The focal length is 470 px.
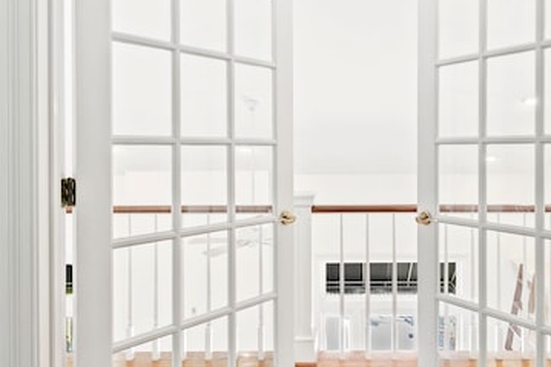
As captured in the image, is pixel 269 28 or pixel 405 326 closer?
pixel 269 28

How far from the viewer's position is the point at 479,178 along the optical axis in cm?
170

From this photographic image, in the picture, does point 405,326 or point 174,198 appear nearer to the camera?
point 174,198

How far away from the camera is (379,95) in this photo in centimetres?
371

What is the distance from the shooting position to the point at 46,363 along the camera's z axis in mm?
1446

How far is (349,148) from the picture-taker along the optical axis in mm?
4073

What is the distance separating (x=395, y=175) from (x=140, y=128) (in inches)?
116

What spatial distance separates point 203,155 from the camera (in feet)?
5.89

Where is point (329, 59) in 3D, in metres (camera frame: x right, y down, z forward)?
(0.43, -0.98, 3.64)

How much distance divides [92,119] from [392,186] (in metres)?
3.15

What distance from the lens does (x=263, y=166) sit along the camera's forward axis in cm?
199

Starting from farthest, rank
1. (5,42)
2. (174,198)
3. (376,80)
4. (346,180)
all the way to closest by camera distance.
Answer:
(346,180), (376,80), (174,198), (5,42)

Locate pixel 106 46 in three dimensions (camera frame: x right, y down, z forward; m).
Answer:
(-0.50, -0.42, 1.53)

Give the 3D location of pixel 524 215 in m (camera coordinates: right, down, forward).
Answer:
(0.88, 0.12, 1.57)

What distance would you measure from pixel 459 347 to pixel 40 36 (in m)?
1.77

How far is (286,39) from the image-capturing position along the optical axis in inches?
79.6

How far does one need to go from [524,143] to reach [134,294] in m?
1.42

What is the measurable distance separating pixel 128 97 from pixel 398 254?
3.70m

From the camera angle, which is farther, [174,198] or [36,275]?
[174,198]

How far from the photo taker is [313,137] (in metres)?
4.08

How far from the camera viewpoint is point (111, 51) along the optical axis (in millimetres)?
1542

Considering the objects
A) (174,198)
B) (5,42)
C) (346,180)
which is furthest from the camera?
(346,180)

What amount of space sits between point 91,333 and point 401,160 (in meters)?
3.02
